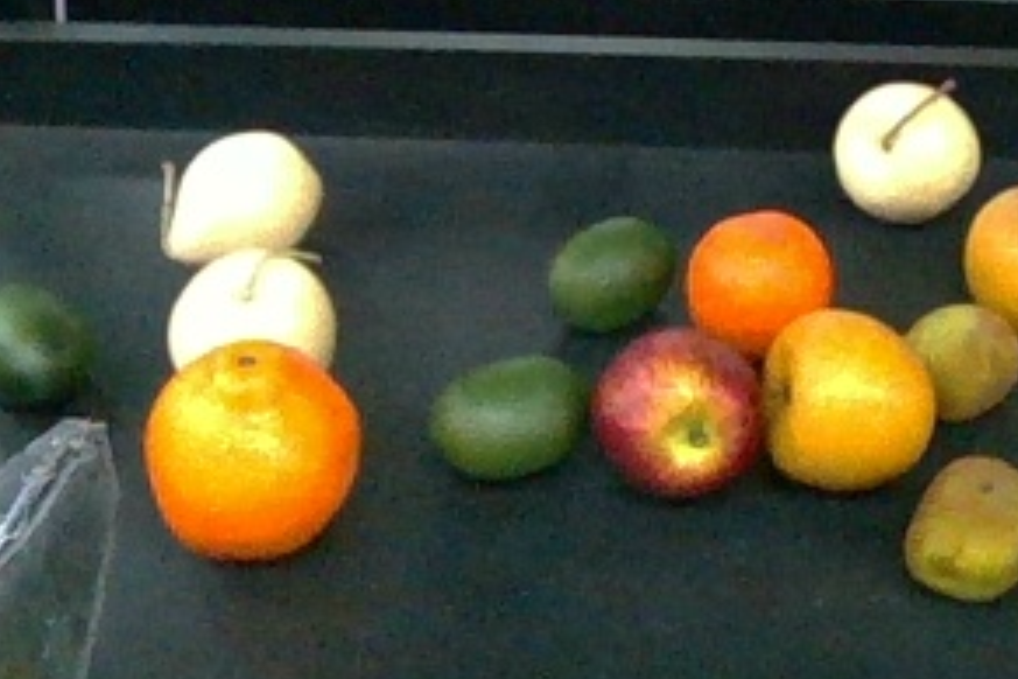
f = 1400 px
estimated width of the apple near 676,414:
8.0 cm
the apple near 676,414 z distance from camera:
66.1 cm
